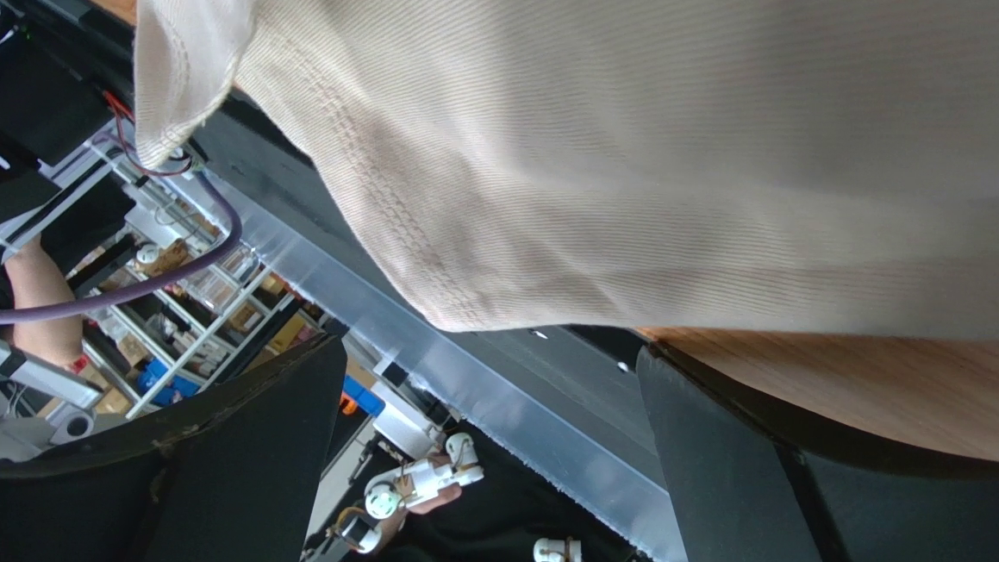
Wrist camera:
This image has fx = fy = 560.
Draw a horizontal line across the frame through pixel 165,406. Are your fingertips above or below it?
Above
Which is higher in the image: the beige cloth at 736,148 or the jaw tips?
The beige cloth at 736,148
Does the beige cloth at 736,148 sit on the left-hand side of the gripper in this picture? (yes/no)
No
